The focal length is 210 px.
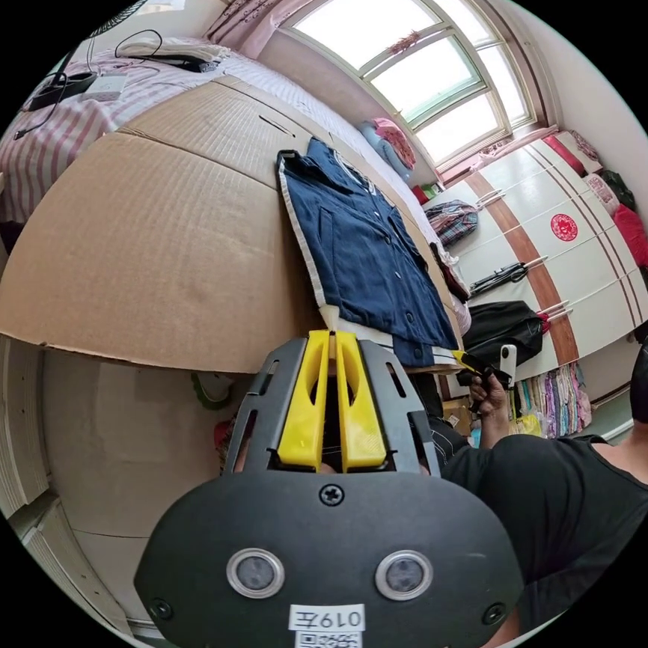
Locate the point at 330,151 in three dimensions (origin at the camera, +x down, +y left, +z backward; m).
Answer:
(-0.672, -0.024, -0.667)

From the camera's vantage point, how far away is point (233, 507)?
0.132 feet

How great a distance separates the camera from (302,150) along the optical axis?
1.702ft

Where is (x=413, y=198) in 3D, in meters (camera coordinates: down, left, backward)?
(-1.482, -1.045, -2.113)

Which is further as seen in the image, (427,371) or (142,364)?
(427,371)

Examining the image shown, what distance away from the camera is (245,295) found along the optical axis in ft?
0.759

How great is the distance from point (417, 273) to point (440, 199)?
332.8cm

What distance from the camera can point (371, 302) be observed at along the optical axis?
1.279 ft

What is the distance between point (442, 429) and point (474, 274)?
2843 millimetres

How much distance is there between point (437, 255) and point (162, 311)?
1.634 m

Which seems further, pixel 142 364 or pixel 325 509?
pixel 142 364

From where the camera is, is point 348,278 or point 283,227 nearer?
point 283,227

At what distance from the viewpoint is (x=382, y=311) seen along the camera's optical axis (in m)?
0.402

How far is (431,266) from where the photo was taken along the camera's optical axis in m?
1.065

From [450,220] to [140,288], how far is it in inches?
134.39

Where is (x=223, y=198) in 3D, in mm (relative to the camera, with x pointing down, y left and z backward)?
(-179, 142, -251)

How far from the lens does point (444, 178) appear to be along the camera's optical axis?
9.924 ft

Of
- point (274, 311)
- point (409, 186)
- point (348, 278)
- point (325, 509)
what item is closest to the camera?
point (325, 509)

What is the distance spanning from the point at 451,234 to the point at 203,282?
3.287m

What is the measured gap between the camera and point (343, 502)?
0.141 ft

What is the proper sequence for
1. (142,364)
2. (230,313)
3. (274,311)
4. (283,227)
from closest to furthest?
(142,364) < (230,313) < (274,311) < (283,227)

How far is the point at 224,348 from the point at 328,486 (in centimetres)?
17.9

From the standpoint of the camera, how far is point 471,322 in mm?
2241
